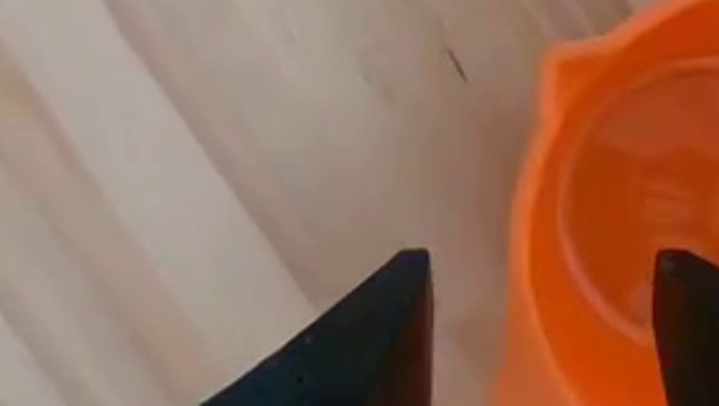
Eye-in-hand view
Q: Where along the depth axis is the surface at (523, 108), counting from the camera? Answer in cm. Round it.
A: I'd say 17cm.
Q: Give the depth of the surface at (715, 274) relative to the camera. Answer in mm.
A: Looks like 92mm.
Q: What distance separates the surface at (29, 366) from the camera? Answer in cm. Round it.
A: Its depth is about 20cm.
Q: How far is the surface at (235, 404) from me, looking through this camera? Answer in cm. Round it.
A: Roughly 7cm from the viewpoint.
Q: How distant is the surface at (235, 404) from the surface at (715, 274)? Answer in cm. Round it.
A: Straight line: 6cm.
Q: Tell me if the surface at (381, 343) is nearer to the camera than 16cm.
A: Yes
